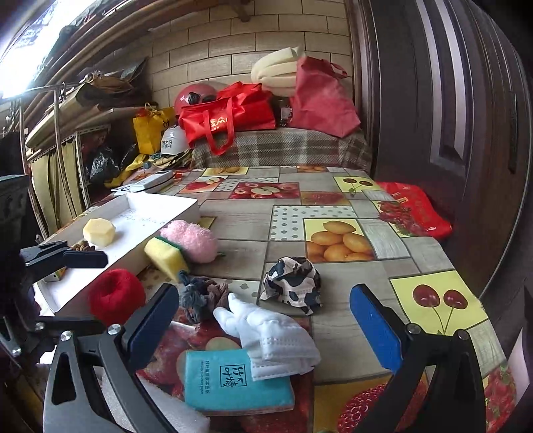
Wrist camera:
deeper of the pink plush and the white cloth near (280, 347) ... The pink plush.
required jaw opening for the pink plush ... 3.6 centimeters.
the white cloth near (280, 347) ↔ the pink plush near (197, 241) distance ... 16.7 centimeters.
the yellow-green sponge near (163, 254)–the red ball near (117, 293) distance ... 7.5 centimeters.
